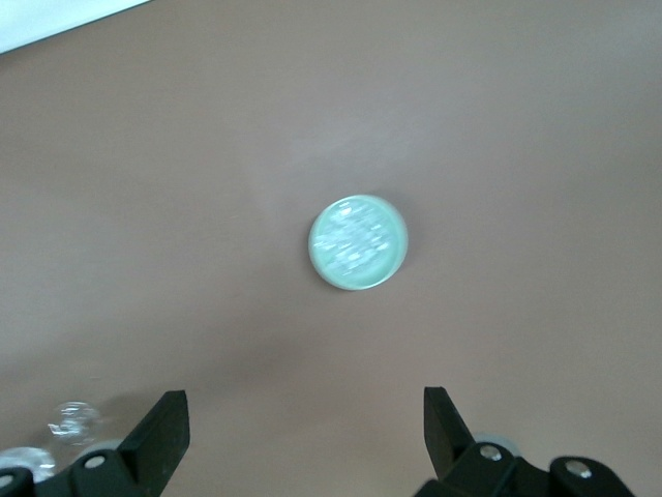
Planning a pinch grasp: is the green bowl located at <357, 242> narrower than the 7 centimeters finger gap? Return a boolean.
false
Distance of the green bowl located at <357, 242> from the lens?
around 598 millimeters
